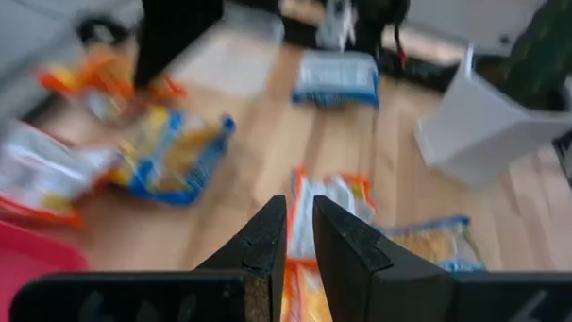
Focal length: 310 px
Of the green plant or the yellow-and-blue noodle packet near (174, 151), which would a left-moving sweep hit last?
the yellow-and-blue noodle packet
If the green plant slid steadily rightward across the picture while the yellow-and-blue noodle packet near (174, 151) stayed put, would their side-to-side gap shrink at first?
no
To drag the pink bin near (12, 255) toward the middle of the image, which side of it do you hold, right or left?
right
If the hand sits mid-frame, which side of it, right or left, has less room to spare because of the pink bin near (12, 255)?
left
